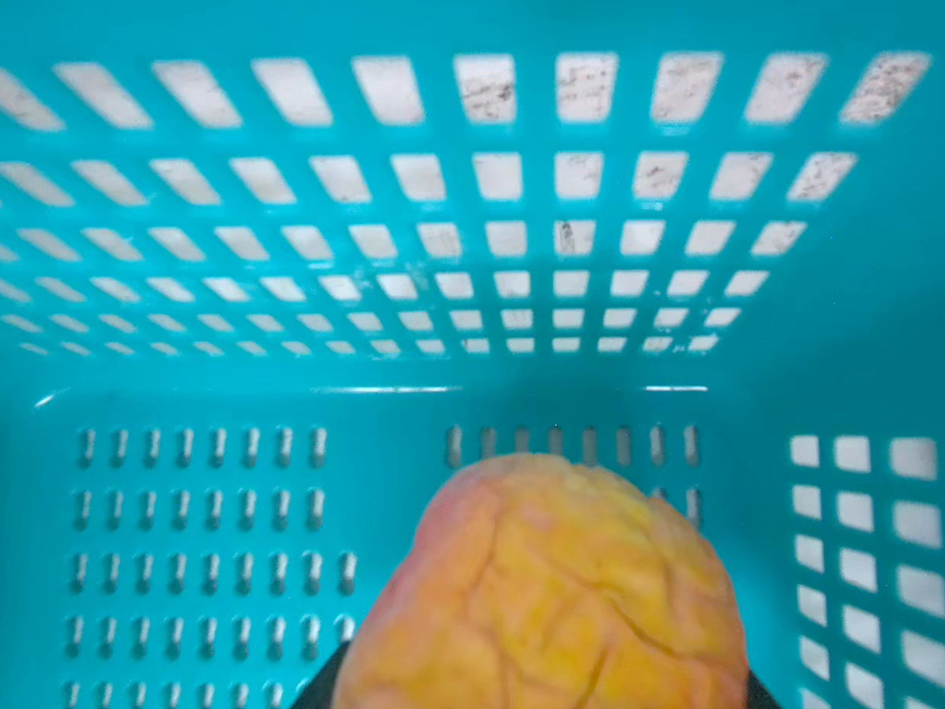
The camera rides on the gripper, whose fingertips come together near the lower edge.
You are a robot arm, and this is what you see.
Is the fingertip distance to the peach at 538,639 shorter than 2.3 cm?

No

